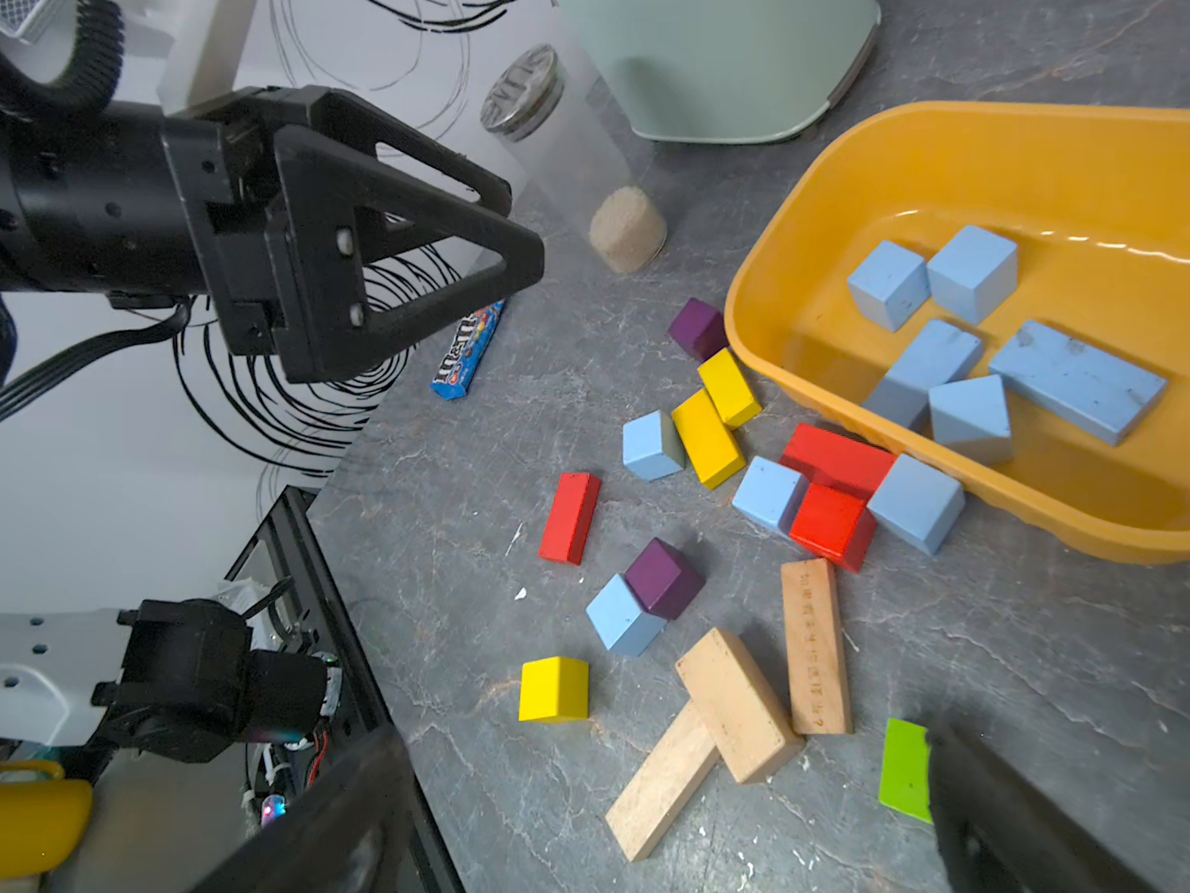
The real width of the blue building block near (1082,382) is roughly 3.3 centimetres.
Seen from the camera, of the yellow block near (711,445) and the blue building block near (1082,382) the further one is the yellow block.
